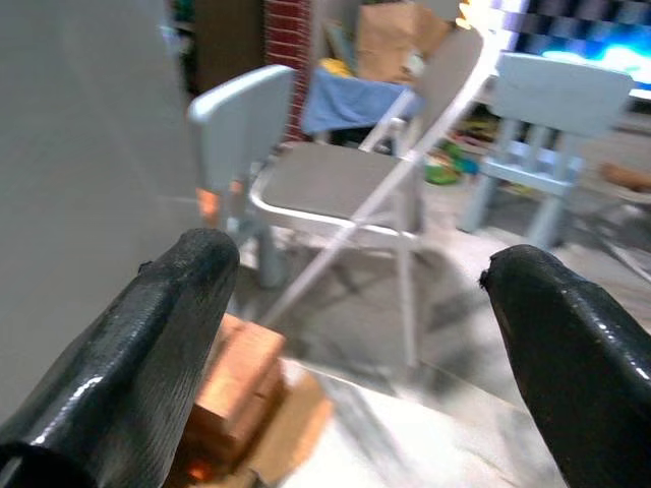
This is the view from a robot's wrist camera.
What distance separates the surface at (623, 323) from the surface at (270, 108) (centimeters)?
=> approx 87.6 cm
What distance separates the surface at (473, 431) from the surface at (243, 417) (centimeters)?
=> approx 49.2 cm
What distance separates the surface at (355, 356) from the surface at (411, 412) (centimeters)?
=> approx 18.3 cm
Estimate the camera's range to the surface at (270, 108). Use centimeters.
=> Close to 87.5 cm.
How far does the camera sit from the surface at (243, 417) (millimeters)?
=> About 739 mm from the camera.
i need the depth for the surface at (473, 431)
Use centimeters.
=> It's about 87.5 cm away.
